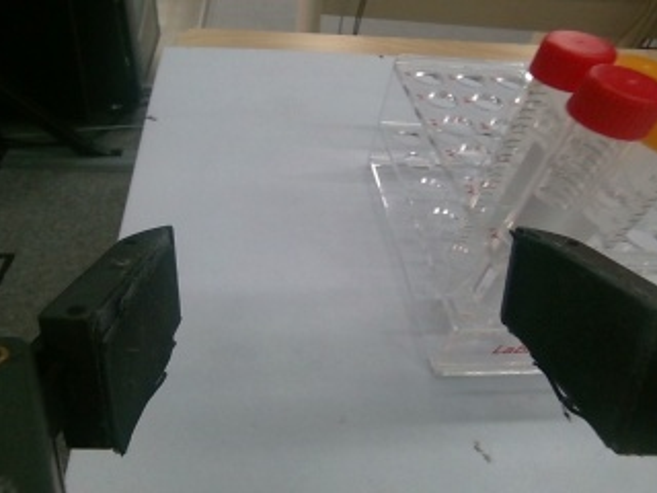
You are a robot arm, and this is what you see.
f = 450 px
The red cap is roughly 0.8 inches across.
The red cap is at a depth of 4.6 inches.
